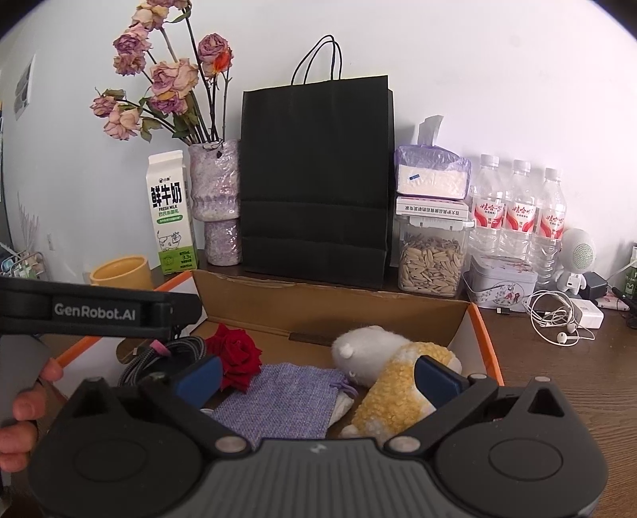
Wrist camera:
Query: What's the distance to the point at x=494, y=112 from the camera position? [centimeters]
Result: It's about 37.8 centimeters away.
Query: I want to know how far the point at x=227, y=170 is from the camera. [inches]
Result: Roughly 18.6 inches.
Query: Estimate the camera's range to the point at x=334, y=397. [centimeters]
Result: Roughly 22.1 centimeters from the viewpoint.
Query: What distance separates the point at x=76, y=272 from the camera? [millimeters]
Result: 1017 millimeters, roughly.
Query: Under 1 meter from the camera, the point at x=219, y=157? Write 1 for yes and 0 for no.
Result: 1
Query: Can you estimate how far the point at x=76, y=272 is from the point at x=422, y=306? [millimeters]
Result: Around 1425 millimeters, point to point.
